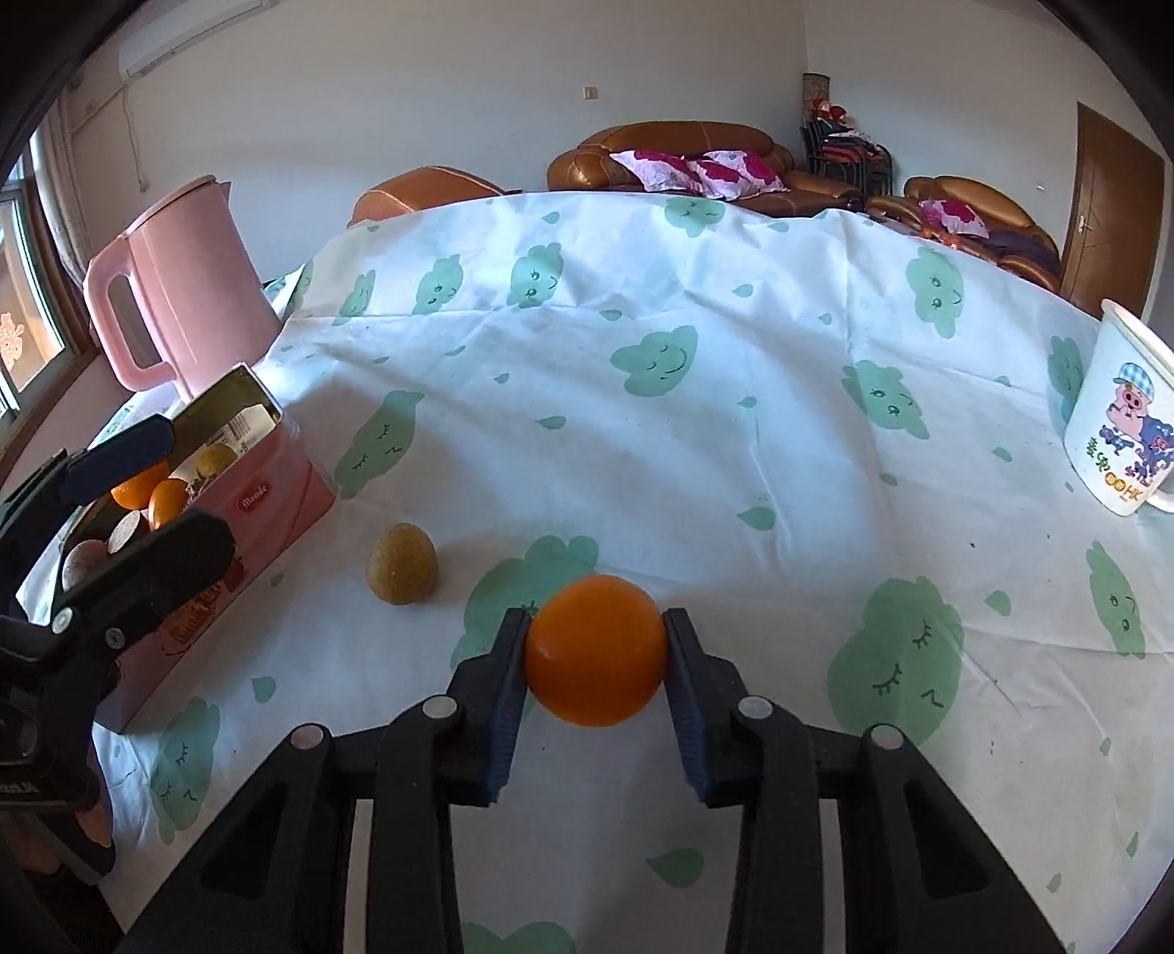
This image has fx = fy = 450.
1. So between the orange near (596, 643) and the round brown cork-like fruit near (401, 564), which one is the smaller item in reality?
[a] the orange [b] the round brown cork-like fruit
b
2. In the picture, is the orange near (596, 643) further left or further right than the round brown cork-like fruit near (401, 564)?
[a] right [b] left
a
